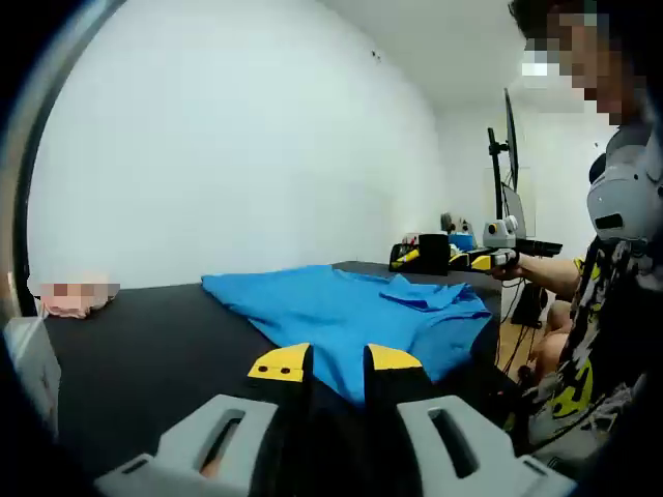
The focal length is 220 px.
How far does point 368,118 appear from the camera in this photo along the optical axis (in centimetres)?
113.8

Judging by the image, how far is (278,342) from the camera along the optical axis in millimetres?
260

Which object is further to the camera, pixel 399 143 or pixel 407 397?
pixel 399 143

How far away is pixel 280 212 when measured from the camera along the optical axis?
76.9 centimetres

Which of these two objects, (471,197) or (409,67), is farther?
(471,197)

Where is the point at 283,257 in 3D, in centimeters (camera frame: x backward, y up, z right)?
(-79.2, -2.6, -19.6)

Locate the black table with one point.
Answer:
(135, 342)

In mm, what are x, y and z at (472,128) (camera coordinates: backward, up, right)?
(-1917, 1421, 1596)

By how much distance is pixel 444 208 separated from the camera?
2250mm

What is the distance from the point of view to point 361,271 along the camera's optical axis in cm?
79.1

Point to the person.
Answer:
[611,311]

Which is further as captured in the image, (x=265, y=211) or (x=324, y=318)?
(x=265, y=211)

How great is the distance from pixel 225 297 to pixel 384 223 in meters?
1.06

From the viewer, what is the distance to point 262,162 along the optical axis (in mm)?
694

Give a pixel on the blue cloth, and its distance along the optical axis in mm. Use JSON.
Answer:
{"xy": [342, 311], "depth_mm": 380}

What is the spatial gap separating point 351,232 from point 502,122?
93.32 inches

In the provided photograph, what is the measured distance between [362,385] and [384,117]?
1538mm

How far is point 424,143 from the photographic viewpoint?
1796mm

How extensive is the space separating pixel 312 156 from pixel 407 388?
915 millimetres

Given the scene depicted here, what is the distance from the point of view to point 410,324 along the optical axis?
31.2 cm
